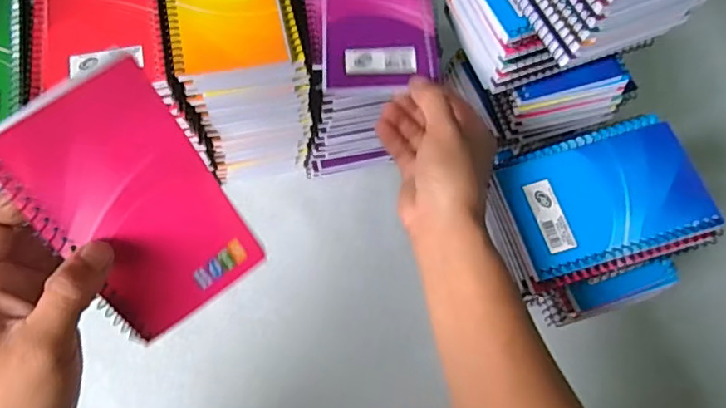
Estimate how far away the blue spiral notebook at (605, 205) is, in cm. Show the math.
Edge pixels: (492, 238), (698, 173)
Actual size: about 14.8 cm
Size in the image = sqrt((698 - 492)^2 + (238 - 173)^2) = 216 px
Focal length: about 560 px
Distance from the camera = focal length * actual size / size in the image = 560 * 14.8 / 216 = 38.4 cm
